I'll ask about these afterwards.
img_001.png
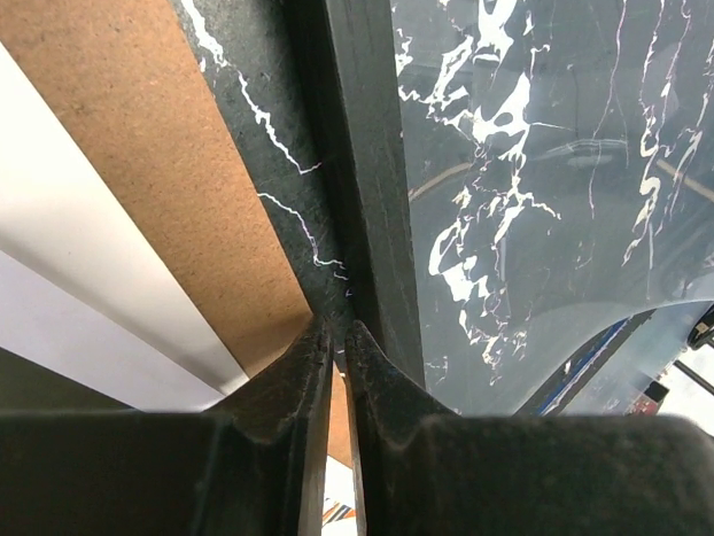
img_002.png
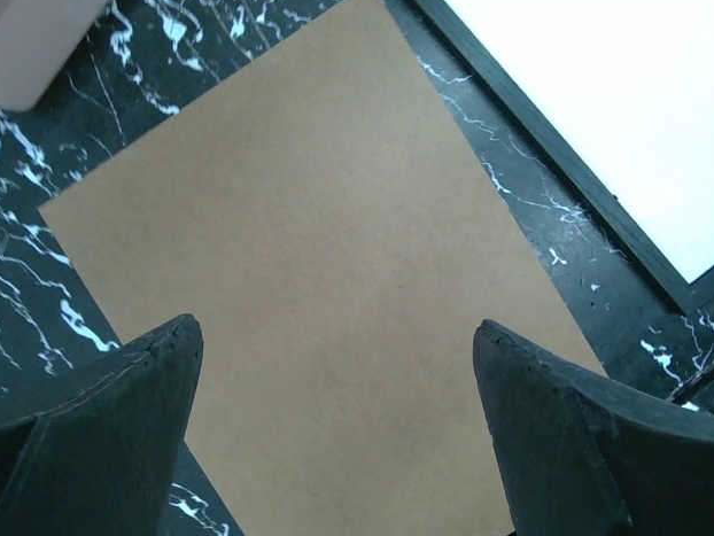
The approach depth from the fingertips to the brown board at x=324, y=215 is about 0.181 m.
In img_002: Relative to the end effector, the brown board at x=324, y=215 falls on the left.
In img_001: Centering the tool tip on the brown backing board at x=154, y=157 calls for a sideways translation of 0.034 m left.
